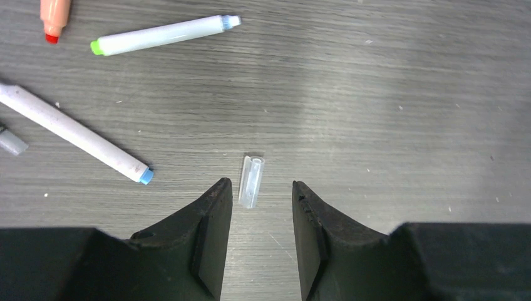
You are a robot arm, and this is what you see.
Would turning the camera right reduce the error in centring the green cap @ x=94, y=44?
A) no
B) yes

A

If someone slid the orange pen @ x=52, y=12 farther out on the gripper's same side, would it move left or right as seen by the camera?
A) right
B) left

B

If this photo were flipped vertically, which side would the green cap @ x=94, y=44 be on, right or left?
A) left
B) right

A

